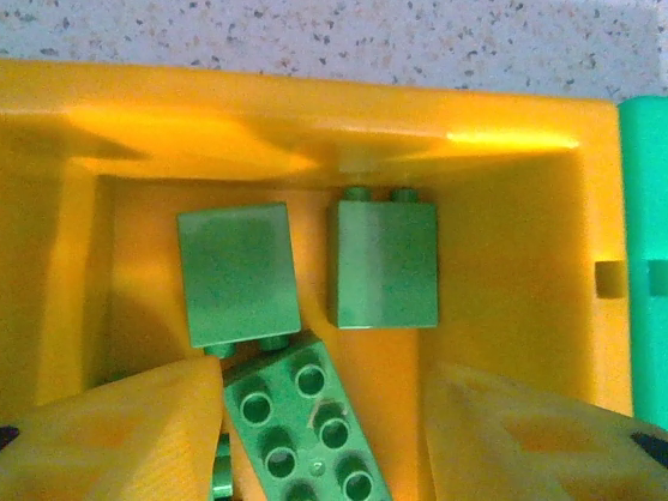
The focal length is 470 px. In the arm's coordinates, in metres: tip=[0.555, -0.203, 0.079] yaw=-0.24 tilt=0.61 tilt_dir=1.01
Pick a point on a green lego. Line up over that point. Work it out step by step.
Green lego: pixel (304, 423)
Spot straight below the gripper: (293, 350)
Error right in the picture ~ 0.003 m
Error up in the picture ~ -0.020 m
Picture right, in the arm's axes = (cos(yaw), sin(yaw)) = (cos(-0.24), sin(-0.24)) = (0.971, -0.238)
Picture up, in the arm's axes = (-sin(yaw), cos(yaw)) = (0.238, 0.971)
Move = error right * picture right + error up * picture up = 0.003 * (0.971, -0.238) + (-0.020) * (0.238, 0.971) = (-0.002, -0.020) m
New position = tip + move = (0.555, -0.203) + (-0.002, -0.020) = (0.553, -0.223) m
Length of the move = sqrt((-0.002)**2 + (-0.020)**2) = 0.02010 m
Lined up before moving (within 0.02 m)? 0.02010 >= 0.02, so no
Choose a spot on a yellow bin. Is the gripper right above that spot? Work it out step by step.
Yellow bin: pixel (40, 166)
Spot straight below the gripper: (293, 350)
Error right in the picture ~ -0.056 m
Error up in the picture ~ 0.042 m
Picture right, in the arm's axes = (cos(yaw), sin(yaw)) = (cos(-0.24), sin(-0.24)) = (0.971, -0.238)
Picture up, in the arm's axes = (-sin(yaw), cos(yaw)) = (0.238, 0.971)
Move = error right * picture right + error up * picture up = -0.056 * (0.971, -0.238) + 0.042 * (0.238, 0.971) = (-0.044, 0.054) m
New position = tip + move = (0.555, -0.203) + (-0.044, 0.054) = (0.511, -0.149) m
Length of the move = sqrt((-0.044)**2 + 0.054**2) = 0.070 m
Lined up (within 0.02 m)? 0.070 >= 0.02, so no
